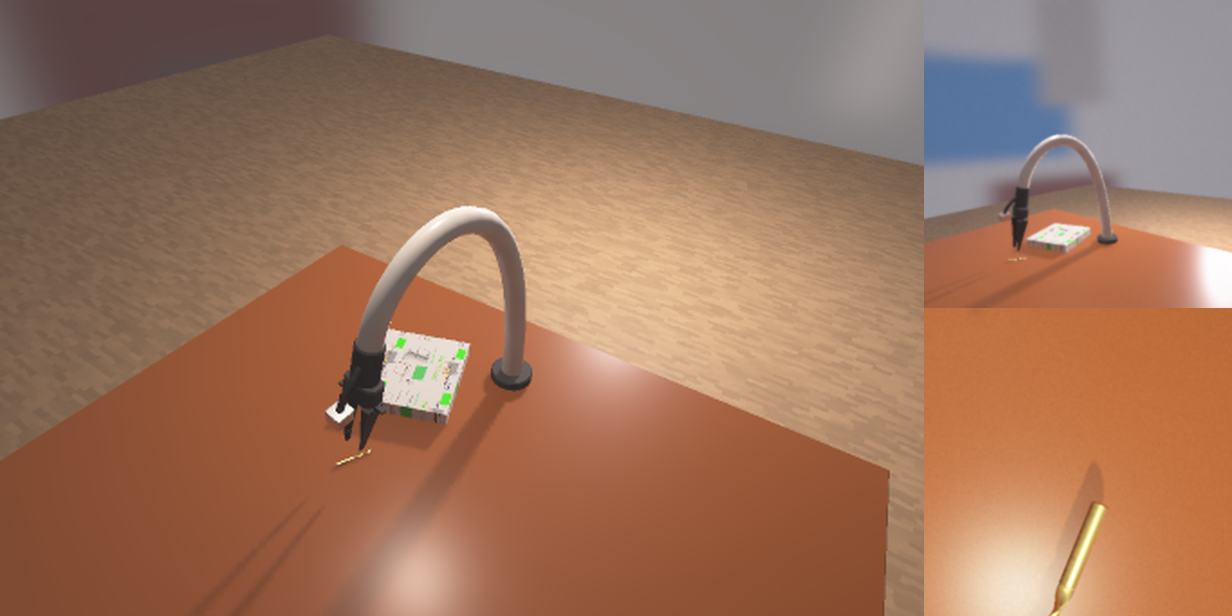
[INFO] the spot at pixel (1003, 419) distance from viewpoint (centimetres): 16.7
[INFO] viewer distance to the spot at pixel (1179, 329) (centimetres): 18.2
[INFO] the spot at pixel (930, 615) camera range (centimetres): 16.0
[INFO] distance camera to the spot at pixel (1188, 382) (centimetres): 18.2
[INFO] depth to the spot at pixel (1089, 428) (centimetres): 17.4
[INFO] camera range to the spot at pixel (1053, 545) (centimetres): 17.0
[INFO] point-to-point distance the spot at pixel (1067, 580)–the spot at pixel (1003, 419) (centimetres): 6.2
